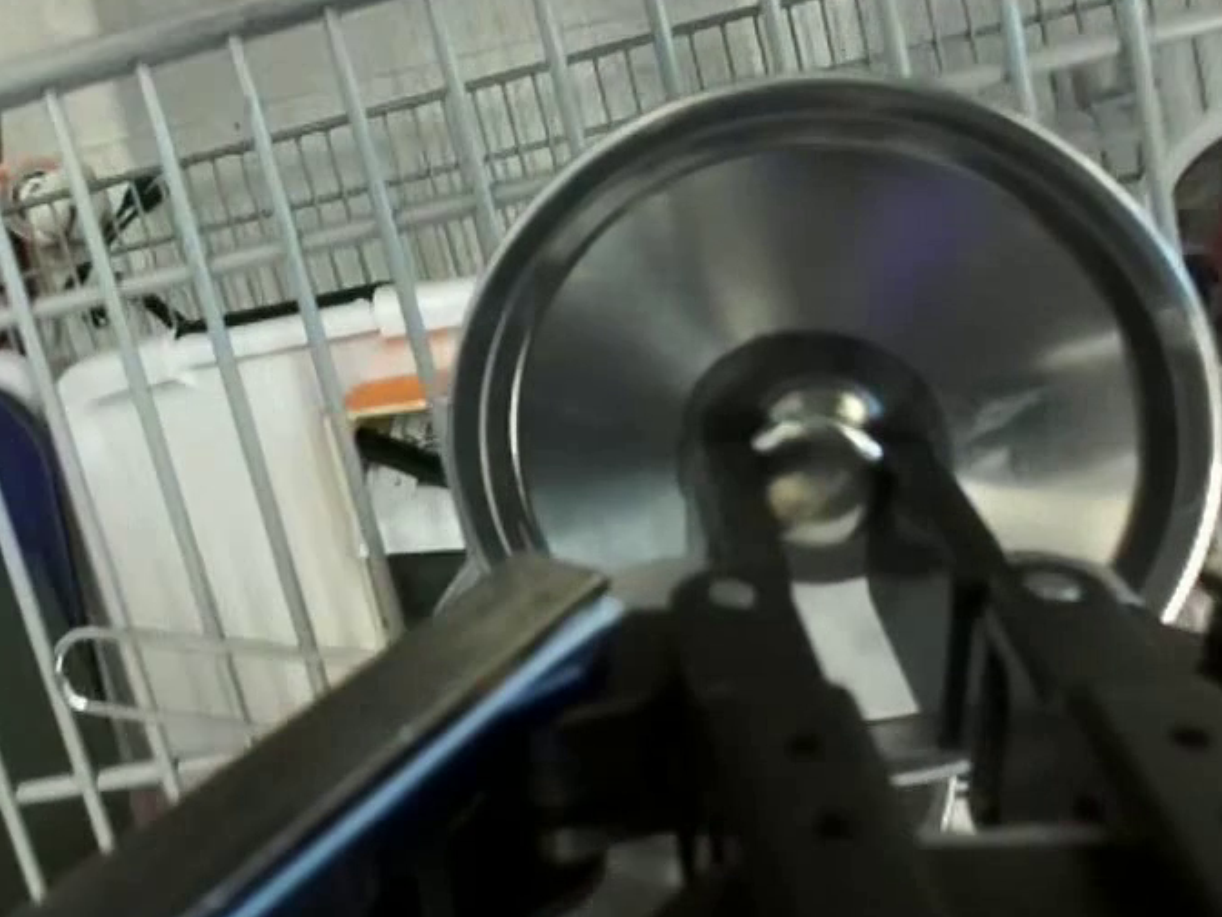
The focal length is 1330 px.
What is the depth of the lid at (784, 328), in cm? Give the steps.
True size: about 9.9 cm
Endpoints: (474, 302), (1215, 365)
Apparent size = sqrt((1215 - 474)^2 + (365 - 302)^2) = 744 px
Depth = focal length * true size / apparent size = 1330 * 9.9 / 744 = 17.7 cm
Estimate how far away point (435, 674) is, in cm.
11.4
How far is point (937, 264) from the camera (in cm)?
17.9
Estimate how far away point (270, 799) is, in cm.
9.8
